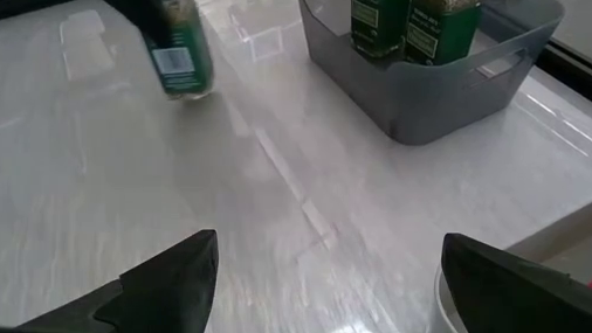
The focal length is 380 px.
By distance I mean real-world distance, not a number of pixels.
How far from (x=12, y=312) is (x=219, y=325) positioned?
0.141 m

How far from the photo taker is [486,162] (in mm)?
292

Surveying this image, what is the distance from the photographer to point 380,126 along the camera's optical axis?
12.66 inches

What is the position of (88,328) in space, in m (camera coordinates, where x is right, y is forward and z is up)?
(-0.031, 0.054, -0.024)

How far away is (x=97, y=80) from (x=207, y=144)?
17.7 centimetres

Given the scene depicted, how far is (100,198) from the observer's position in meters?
0.301

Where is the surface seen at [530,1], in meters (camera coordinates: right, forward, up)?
(0.185, 0.302, 0.130)

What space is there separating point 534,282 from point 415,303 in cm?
16.6

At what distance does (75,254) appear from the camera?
26.8 centimetres

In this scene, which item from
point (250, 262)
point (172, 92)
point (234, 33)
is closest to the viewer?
point (250, 262)

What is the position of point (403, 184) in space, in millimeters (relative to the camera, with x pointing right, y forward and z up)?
(80, 285, -13)

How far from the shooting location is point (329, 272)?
243 mm

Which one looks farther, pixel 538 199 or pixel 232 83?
pixel 232 83

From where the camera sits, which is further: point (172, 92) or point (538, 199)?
point (172, 92)

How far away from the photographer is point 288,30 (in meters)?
0.444

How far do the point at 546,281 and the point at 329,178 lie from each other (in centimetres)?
22.4

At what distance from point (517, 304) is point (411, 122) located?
22.6 centimetres

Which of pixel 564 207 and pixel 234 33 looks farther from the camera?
pixel 234 33

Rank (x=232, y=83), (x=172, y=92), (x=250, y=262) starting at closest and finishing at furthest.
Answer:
(x=250, y=262), (x=172, y=92), (x=232, y=83)

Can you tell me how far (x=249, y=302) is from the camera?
9.22 inches

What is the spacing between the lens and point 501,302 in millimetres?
79

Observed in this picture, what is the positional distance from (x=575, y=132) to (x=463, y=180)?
10.9 cm

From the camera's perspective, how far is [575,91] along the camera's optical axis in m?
0.337
